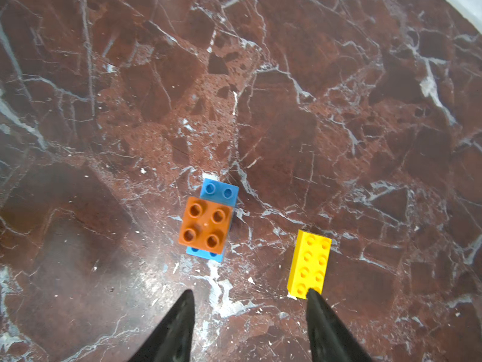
Tell me the sideways offset of the orange brick at (206,217) relative to the end effector.
Answer: Approximately 3.1 centimetres left.
Tell me the sideways offset of the yellow brick at (313,245) relative to the end effector.
Answer: Approximately 6.7 centimetres right.
how far up or down should you move the gripper, in its own frame, to line up on the orange brick at (206,217)?
Answer: Just 0.4 centimetres up.
